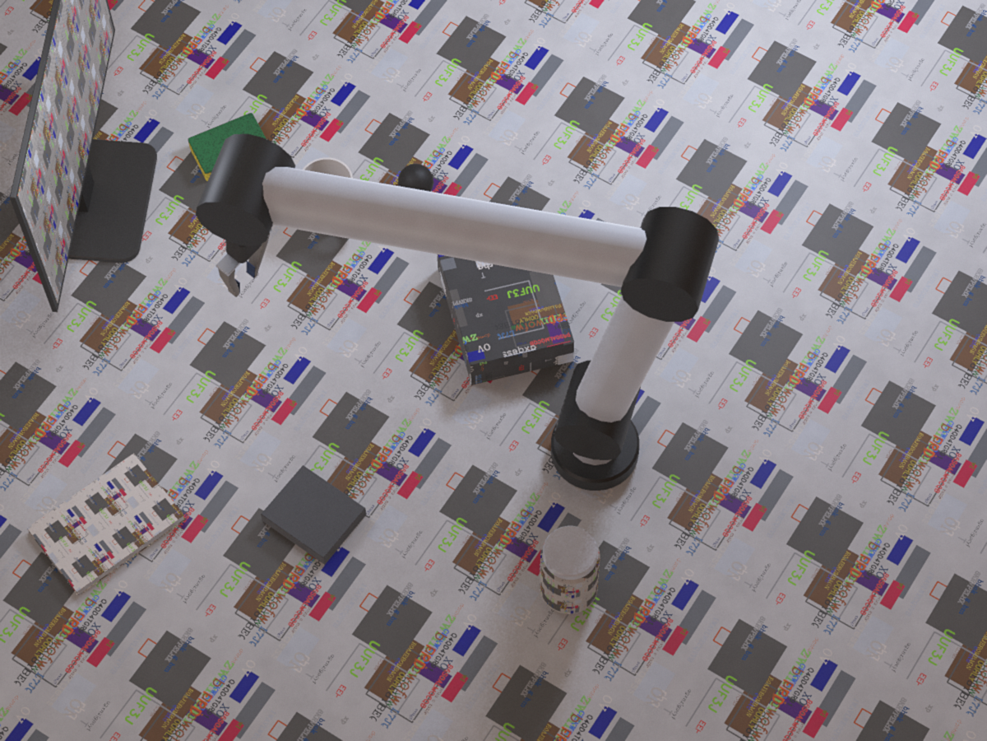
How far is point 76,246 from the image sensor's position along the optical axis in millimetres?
3544

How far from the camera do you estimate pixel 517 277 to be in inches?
135.69

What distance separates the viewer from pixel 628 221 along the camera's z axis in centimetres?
356.6

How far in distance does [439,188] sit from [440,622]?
73.2cm

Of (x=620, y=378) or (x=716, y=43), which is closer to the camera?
(x=620, y=378)

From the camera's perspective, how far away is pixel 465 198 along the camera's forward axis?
289.3cm

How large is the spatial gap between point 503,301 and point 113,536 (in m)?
0.675

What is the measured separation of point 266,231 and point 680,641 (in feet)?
2.804

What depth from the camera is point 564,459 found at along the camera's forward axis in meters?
3.336

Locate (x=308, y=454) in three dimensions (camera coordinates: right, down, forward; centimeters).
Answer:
(-27.5, 12.4, 338.3)

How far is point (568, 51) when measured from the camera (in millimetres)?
3719

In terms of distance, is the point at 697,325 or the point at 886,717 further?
the point at 697,325

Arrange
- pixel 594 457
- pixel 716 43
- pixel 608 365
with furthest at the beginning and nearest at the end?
pixel 716 43
pixel 594 457
pixel 608 365

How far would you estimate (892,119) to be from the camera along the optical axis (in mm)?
3649

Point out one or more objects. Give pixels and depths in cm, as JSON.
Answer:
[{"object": "book", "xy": [106, 524], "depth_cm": 331.6}, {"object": "box", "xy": [313, 514], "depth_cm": 330.9}]

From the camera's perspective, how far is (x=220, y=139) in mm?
3613

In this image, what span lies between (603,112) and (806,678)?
0.998 metres

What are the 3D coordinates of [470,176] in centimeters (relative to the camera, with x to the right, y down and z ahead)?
(-3.7, -30.8, 360.8)
